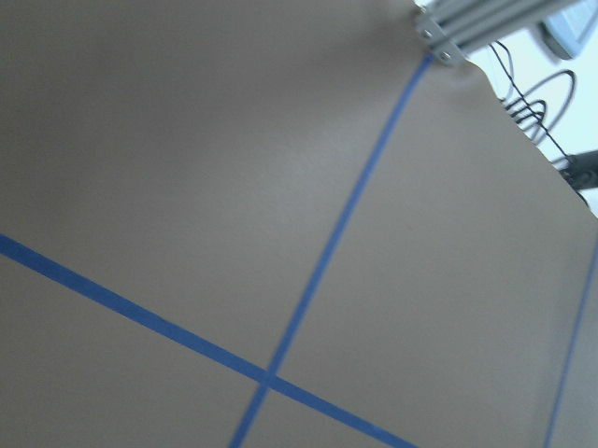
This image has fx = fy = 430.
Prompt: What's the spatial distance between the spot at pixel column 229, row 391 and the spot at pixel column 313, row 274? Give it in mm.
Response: I get 112 millimetres.

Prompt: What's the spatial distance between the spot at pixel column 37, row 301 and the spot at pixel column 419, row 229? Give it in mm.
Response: I get 327 millimetres.

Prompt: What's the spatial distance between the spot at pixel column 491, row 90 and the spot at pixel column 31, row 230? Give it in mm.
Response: I get 488 millimetres.

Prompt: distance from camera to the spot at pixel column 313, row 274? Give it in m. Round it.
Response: 0.36 metres.

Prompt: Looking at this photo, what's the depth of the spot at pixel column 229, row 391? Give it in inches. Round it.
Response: Looks like 12 inches.

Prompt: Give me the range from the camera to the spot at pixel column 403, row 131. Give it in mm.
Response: 430 millimetres or so.

